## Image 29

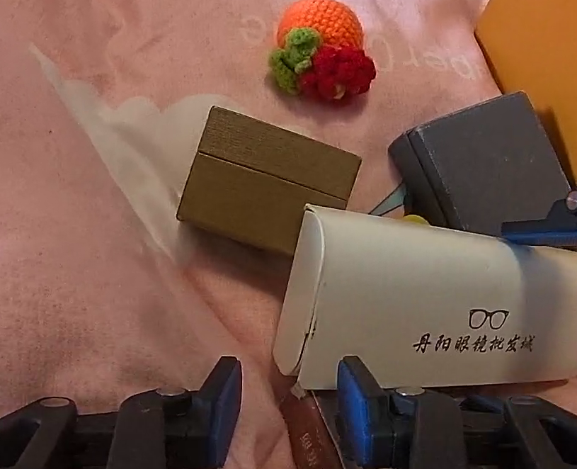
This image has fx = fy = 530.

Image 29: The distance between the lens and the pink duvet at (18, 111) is 0.15 meters.
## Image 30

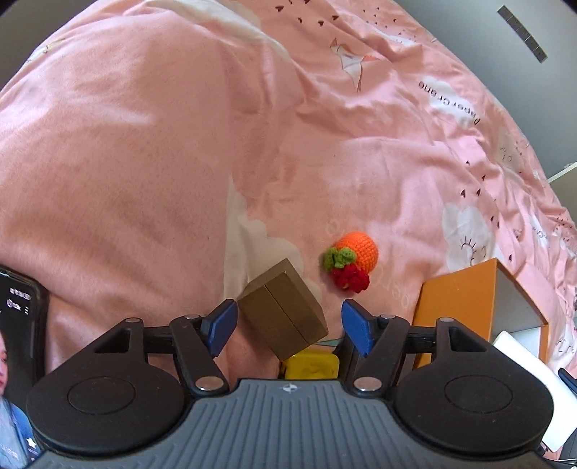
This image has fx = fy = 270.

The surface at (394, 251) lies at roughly 0.29 meters from the camera.
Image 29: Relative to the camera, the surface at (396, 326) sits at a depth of 0.18 meters.
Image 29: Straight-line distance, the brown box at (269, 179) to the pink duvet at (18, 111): 0.09 meters.
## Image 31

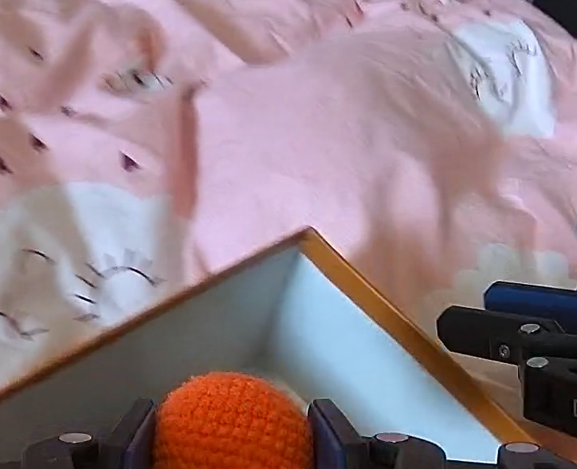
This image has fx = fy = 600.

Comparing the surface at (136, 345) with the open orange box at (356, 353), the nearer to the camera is the surface at (136, 345).
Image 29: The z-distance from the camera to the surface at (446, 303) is 0.18 meters.
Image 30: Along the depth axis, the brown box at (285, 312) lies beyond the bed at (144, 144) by 0.07 meters.
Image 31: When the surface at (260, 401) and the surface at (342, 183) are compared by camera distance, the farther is the surface at (342, 183).
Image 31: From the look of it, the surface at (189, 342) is 0.27 meters from the camera.
